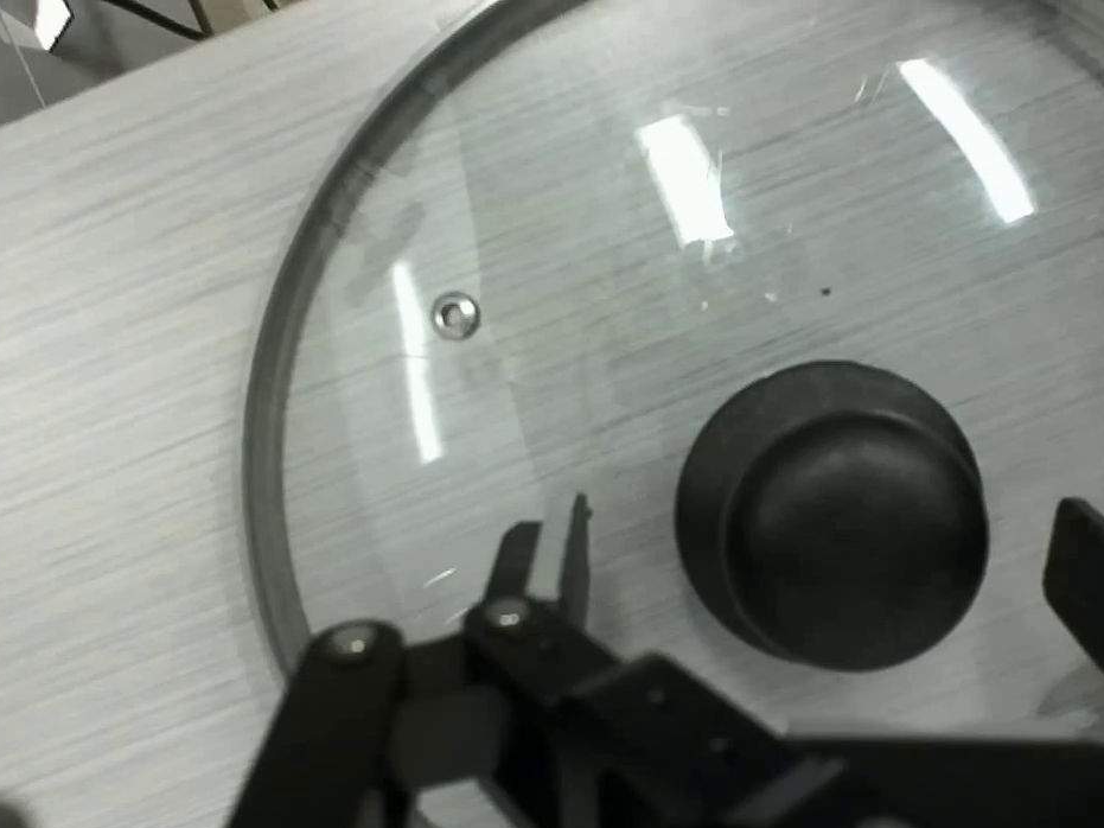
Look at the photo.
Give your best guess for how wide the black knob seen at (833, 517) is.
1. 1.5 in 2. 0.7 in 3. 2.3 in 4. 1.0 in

3

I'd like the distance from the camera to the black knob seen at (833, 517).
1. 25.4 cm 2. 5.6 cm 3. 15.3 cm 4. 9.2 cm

3

